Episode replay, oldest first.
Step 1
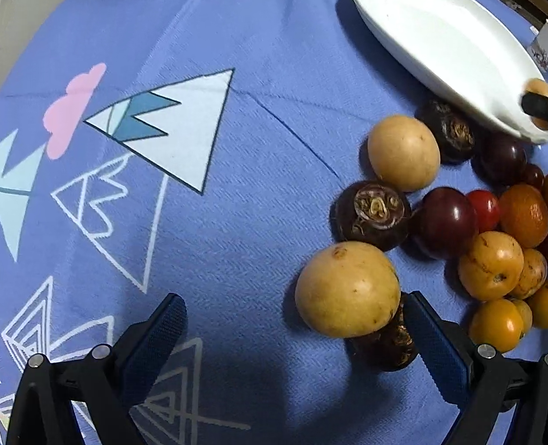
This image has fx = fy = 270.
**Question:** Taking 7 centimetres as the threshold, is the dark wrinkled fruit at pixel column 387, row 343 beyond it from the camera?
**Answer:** yes

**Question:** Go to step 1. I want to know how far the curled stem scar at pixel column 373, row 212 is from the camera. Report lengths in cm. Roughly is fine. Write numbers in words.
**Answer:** thirteen centimetres

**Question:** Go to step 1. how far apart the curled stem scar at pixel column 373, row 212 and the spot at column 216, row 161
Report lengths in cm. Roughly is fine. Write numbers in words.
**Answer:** nine centimetres

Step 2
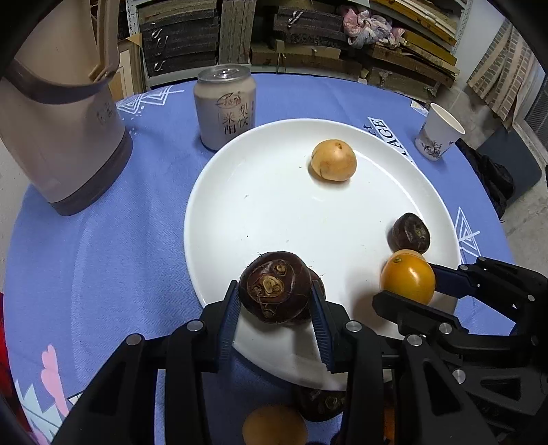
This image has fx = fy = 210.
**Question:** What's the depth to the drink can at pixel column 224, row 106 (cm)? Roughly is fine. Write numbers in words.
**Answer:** seventeen centimetres

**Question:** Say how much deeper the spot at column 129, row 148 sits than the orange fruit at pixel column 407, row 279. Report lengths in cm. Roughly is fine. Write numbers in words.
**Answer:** eight centimetres

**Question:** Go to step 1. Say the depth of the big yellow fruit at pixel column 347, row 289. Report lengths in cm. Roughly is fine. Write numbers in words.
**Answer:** ten centimetres

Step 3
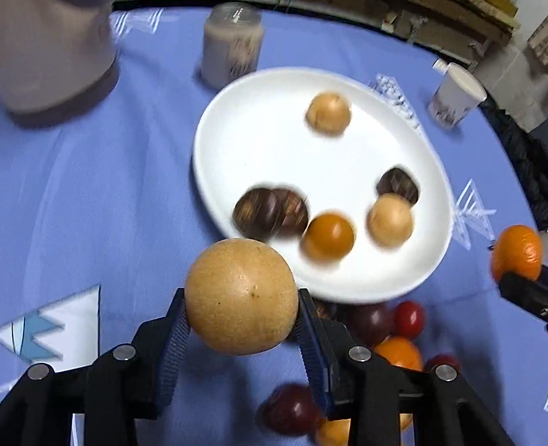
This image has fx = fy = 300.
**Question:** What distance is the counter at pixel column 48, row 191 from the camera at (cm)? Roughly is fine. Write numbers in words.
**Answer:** twenty-two centimetres

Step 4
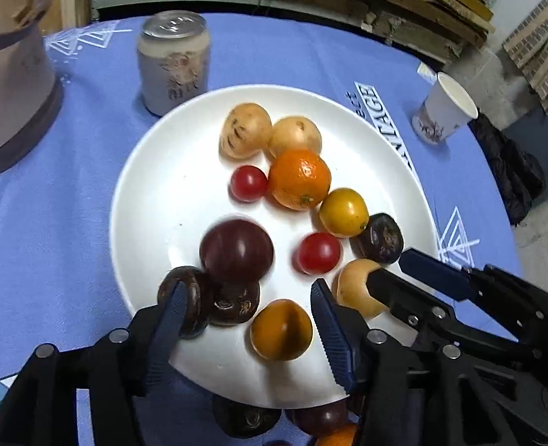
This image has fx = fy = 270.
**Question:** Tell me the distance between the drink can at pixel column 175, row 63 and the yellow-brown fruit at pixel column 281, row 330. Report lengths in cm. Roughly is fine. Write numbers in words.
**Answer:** twenty centimetres

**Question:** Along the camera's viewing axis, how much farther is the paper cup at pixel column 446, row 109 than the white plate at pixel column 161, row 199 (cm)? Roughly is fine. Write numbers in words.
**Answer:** eight centimetres

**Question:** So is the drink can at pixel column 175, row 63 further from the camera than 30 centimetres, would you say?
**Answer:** no

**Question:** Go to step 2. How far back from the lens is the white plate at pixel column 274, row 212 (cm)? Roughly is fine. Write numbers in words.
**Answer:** nineteen centimetres

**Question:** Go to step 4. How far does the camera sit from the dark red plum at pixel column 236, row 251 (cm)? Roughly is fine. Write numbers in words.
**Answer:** thirteen centimetres

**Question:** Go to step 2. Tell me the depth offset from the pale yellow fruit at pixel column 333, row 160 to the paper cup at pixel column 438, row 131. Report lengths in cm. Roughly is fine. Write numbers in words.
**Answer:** four centimetres

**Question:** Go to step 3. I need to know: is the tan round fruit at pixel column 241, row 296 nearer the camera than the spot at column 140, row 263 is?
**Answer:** yes

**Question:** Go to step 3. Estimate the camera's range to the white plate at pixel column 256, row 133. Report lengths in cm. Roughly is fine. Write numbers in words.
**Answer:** twenty-nine centimetres

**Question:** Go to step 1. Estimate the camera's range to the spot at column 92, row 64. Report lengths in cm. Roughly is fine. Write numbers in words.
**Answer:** sixteen centimetres

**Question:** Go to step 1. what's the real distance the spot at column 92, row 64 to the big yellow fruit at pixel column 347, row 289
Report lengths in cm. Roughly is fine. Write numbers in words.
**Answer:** twenty-five centimetres

